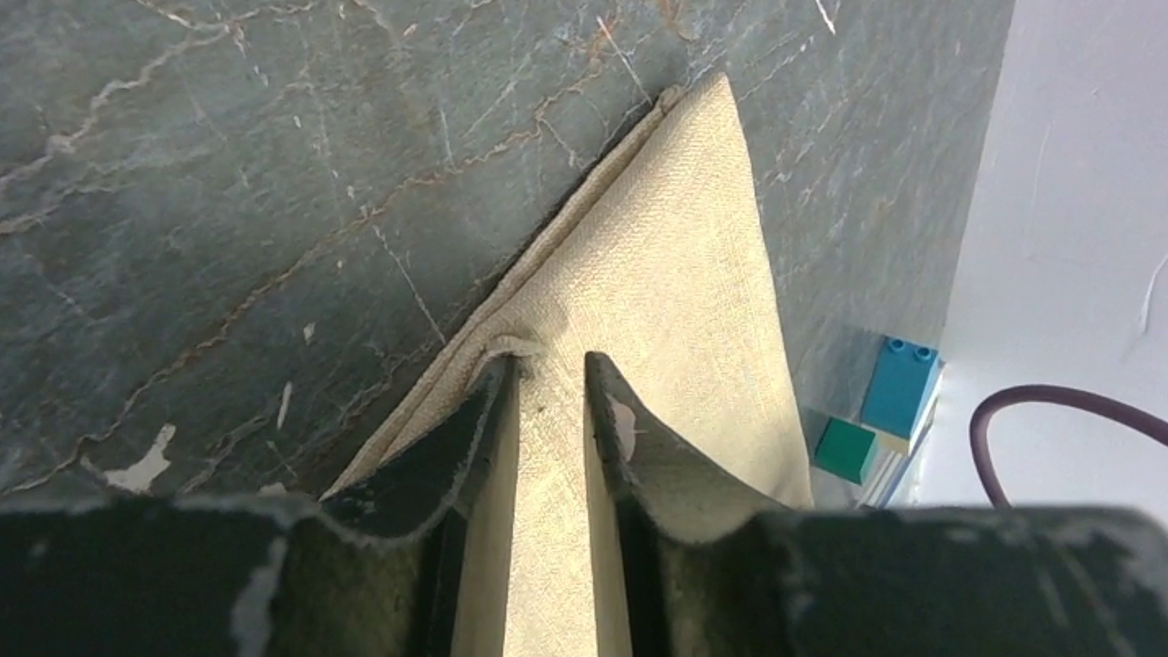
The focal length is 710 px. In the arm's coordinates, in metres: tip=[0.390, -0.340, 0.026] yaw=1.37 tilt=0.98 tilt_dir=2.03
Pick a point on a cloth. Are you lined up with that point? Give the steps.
Cloth: at (639, 281)
Going straight down, the gripper lands at: (496, 345)
Gap right in the picture ≈ 0.042 m
Gap up in the picture ≈ 0.005 m
Picture right, in the arm's axes = (cos(yaw), sin(yaw)) = (cos(1.37), sin(1.37)) = (0.199, 0.980)
Picture up, in the arm's axes = (-sin(yaw), cos(yaw)) = (-0.980, 0.199)
Move = gap right × picture right + gap up × picture up = 0.042 × (0.199, 0.980) + 0.005 × (-0.980, 0.199) = (0.003, 0.042) m
New position = tip + move = (0.390, -0.340) + (0.003, 0.042) = (0.393, -0.298) m
Distance to move = √(0.003² + 0.042²) = 0.042 m
Lined up (within 0.02 m)? 0.042 ≥ 0.02, so no
